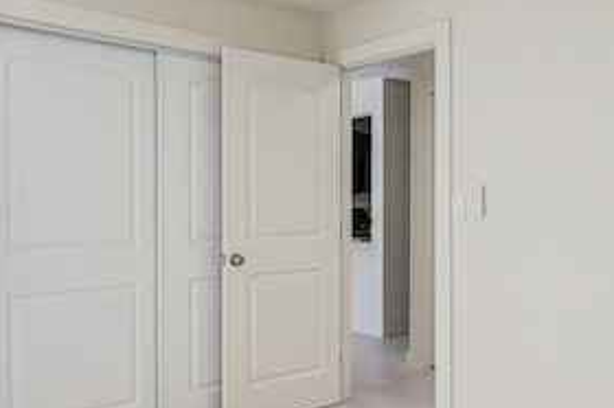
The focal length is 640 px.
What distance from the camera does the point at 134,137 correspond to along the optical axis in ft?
10.4

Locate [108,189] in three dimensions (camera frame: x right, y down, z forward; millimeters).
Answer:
(-923, -66, 3075)

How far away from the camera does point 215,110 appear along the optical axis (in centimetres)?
341

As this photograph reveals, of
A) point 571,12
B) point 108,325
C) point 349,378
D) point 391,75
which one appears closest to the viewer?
point 571,12

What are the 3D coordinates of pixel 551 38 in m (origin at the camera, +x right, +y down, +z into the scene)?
(1.05, -0.70, 2.68)

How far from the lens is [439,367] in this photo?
3145 millimetres

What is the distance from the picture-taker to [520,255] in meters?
2.79

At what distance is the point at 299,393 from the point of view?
141 inches

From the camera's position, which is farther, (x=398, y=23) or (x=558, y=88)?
(x=398, y=23)

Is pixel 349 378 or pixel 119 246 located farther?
pixel 349 378

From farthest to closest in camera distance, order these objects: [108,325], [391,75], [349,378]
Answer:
[391,75] > [349,378] > [108,325]

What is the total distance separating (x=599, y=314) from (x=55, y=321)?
2340mm

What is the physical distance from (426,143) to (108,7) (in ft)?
8.08

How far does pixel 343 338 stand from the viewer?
149 inches

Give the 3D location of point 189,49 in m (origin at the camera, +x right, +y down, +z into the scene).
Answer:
(-0.58, -0.78, 3.27)

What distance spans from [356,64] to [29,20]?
1702 mm

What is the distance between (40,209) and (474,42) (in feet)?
6.92

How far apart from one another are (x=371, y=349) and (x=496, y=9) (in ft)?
10.2

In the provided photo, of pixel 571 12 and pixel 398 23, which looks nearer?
pixel 571 12

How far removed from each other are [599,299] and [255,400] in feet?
6.00

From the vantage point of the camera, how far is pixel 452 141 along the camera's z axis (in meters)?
3.08

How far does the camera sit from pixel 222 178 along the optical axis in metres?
3.35

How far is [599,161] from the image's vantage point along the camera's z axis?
251 cm
